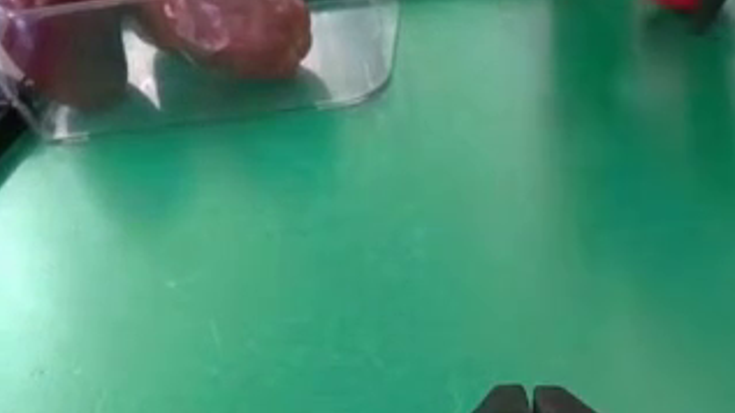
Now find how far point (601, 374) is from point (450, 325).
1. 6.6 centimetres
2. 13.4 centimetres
1.
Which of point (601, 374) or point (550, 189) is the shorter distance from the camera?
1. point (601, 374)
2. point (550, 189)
1.
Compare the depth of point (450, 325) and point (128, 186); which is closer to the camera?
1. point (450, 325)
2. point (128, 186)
1.
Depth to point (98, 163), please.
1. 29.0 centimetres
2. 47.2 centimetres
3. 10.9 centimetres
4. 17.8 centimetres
2.
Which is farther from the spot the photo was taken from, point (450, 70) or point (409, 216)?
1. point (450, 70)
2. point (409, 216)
1.
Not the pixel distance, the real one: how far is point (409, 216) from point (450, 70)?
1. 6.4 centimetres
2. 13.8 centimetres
2.
